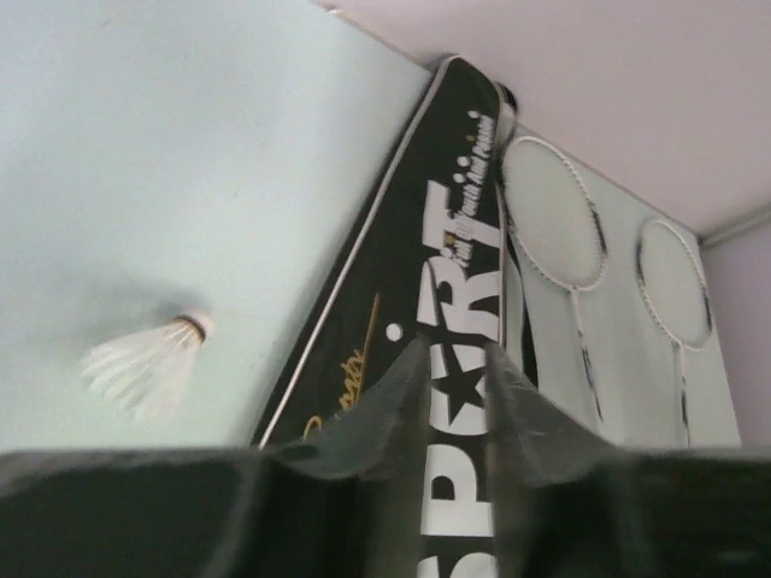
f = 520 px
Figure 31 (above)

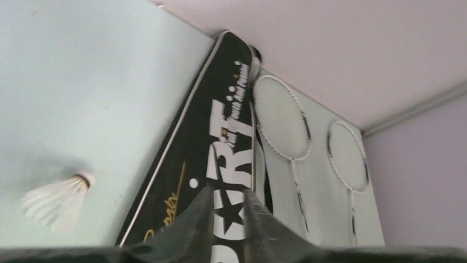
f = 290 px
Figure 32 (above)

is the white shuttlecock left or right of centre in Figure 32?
Left.
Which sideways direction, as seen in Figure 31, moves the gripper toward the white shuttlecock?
Left.
